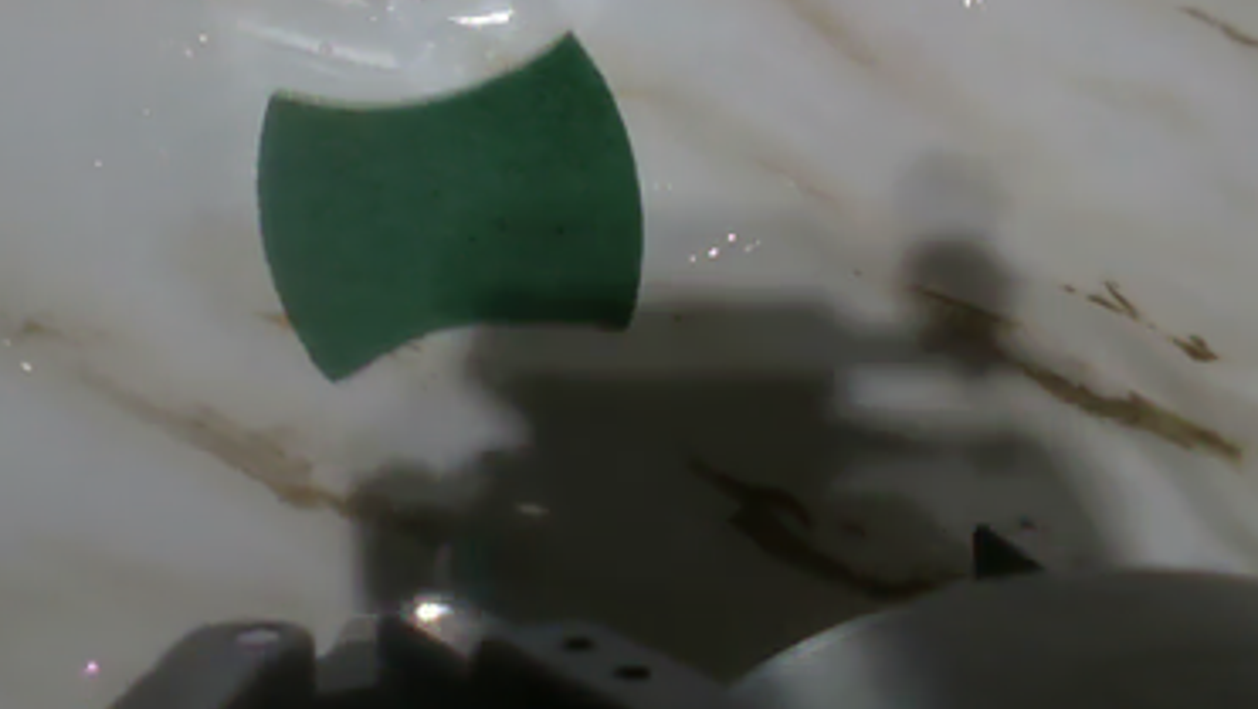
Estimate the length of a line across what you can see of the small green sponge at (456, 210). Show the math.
Physical span ~ 10.5 cm
Edge pixels: (265, 248), (634, 175)
Span in the image = sqrt((634 - 265)**2 + (248 - 175)**2) = 376 px
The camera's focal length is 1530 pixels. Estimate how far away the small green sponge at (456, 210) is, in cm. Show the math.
Depth = focal length * physical span / span in the image = 1530 * 10.5 / 376 = 42.7 cm
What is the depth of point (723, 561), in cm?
44.0
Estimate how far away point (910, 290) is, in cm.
43.3
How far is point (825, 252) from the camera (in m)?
0.431
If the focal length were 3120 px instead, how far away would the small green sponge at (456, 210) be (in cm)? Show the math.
Depth = focal length * physical span / span in the image = 3120 * 10.5 / 376 = 87.1 cm
